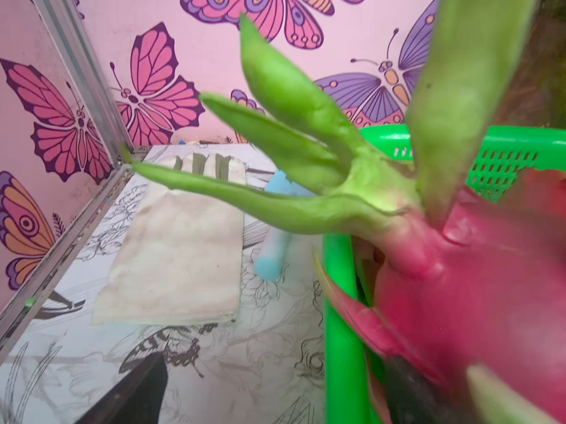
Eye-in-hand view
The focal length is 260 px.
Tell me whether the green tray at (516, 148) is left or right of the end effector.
Hmm, right.
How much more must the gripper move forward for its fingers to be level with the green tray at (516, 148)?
178 mm more.
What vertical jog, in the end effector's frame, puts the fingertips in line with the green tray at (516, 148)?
Go 40 mm up.
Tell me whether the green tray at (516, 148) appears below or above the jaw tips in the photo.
In the photo, the green tray at (516, 148) is above the jaw tips.
